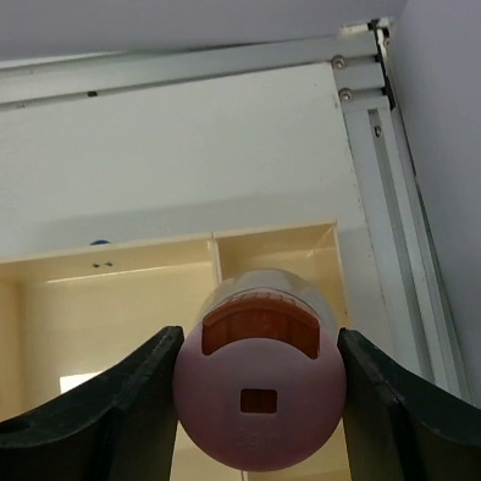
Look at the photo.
Input: Which is the closer of the two, the metal rail near (398, 224) or the pink-capped jar near (260, 393)?
Output: pink-capped jar
Input: Determine whether the pink-capped jar near (260, 393) is narrower than 3.6 inches. Write 1 for yes and 0 for no.
Output: 1
